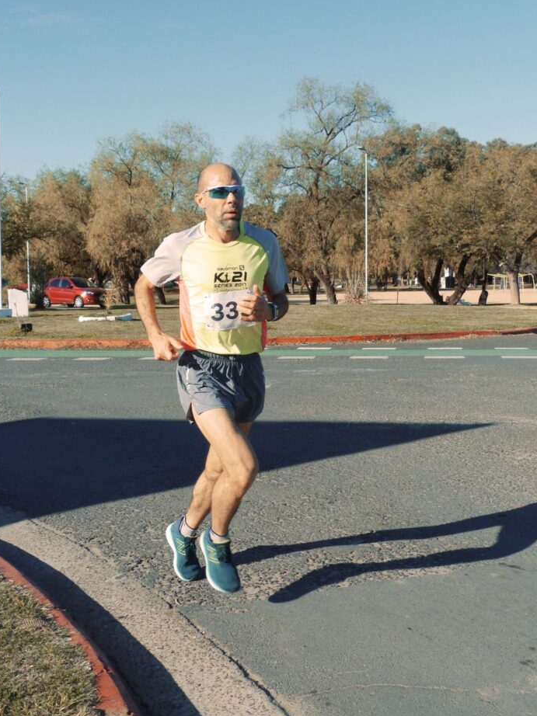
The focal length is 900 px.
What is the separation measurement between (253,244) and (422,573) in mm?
1871

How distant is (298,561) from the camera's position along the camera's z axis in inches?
188

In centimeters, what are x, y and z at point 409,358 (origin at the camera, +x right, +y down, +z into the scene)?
(244, 1, 1556)

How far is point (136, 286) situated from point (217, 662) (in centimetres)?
187

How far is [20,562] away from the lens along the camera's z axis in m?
4.84

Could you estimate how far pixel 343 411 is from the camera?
32.0 ft

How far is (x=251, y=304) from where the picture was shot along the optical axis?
4040mm

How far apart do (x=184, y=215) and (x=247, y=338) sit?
46.5m

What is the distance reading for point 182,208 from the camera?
5101 cm

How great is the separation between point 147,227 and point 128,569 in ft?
150

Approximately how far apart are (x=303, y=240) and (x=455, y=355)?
35.5 m

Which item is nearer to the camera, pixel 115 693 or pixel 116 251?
pixel 115 693

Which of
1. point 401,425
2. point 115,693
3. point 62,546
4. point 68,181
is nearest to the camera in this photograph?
point 115,693

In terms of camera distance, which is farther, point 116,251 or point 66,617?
point 116,251

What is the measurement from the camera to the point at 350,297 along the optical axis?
4050cm

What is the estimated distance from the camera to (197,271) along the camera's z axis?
4.18 metres

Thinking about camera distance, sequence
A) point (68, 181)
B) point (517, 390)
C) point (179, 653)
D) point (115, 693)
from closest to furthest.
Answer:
point (115, 693) → point (179, 653) → point (517, 390) → point (68, 181)

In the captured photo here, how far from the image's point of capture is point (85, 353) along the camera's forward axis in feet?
58.8

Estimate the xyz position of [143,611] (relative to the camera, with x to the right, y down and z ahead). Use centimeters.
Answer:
(-57, 115, 410)

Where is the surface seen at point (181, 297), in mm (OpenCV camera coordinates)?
(-411, -288, 4266)

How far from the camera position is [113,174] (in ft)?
180

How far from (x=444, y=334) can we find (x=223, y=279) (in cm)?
1741

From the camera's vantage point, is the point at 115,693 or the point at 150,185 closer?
the point at 115,693
